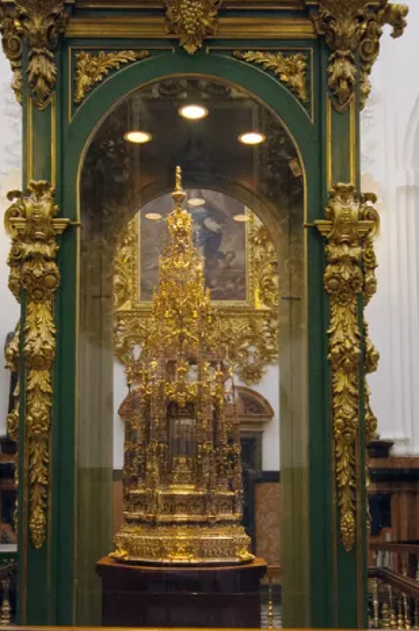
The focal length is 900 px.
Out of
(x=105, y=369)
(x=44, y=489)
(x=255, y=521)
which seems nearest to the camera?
(x=44, y=489)

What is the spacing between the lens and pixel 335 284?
467 centimetres

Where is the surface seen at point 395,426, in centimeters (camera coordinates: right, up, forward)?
(232, -140, 1121)

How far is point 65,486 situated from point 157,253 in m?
1.95

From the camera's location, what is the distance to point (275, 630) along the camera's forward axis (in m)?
3.84

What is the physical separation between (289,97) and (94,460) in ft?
7.53

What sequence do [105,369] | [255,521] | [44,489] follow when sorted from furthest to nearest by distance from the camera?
[255,521] → [105,369] → [44,489]

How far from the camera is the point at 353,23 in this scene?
4896 mm

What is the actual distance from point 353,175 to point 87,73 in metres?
1.53

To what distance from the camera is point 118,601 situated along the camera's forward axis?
16.4ft

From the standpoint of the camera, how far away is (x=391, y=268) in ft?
37.8

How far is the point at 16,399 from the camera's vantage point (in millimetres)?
4714

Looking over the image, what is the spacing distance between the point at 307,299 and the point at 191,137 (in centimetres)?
139

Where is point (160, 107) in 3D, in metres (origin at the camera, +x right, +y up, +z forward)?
(-0.28, 1.18, 5.23)

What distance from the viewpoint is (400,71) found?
11.8 metres

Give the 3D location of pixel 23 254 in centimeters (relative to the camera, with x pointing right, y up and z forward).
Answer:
(-96, 31, 462)

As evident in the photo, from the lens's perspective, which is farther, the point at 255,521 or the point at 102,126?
the point at 255,521

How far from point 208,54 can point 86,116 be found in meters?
0.74

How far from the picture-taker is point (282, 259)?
565cm

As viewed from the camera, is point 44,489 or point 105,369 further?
point 105,369

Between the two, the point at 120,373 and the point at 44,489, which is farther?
the point at 120,373

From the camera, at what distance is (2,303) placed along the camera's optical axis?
1139 cm

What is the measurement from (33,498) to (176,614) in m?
1.09
